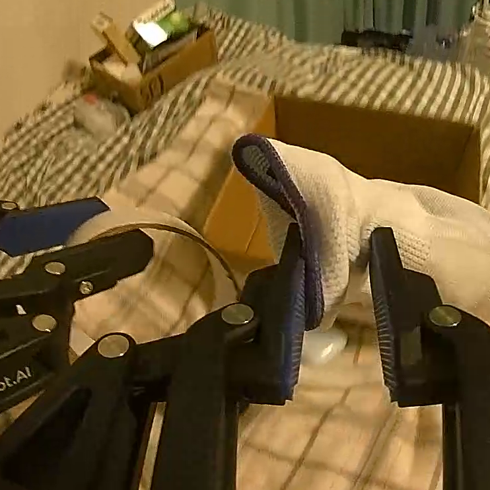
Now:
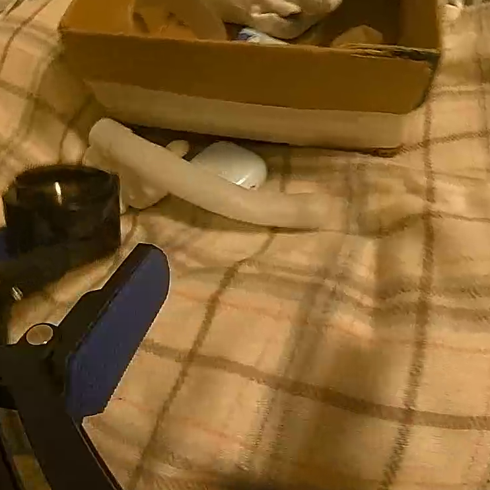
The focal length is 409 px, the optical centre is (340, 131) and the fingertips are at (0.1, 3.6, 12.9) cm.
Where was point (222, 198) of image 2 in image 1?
[317, 365]
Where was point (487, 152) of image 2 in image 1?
out of view
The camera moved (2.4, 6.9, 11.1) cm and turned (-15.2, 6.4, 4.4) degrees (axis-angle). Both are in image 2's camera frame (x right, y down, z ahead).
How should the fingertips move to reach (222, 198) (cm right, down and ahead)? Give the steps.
Same point in image 1: (317, 365)
Lens distortion: too large to triangulate
Depth ~ 21.6 cm
Right of the camera ~ -6.5 cm
Down from the camera ~ 3.7 cm
From the fingertips = (right, down, depth) - fingertips = (-6.5, 3.7, 21.6) - (0.1, 3.6, 12.9) = (-6.6, 0.1, 8.7) cm
Would the fingertips close on that exact spot? no
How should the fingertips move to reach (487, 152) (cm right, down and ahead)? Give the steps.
Same point in image 1: out of view, so can't triangulate
Depth ~ 25.9 cm
Right of the camera ~ 9.8 cm
Down from the camera ~ 1.4 cm
From the fingertips = (right, down, depth) - fingertips = (9.8, 1.4, 25.9) - (0.1, 3.6, 12.9) = (9.7, -2.2, 13.0) cm
Would the fingertips close on that exact spot? no
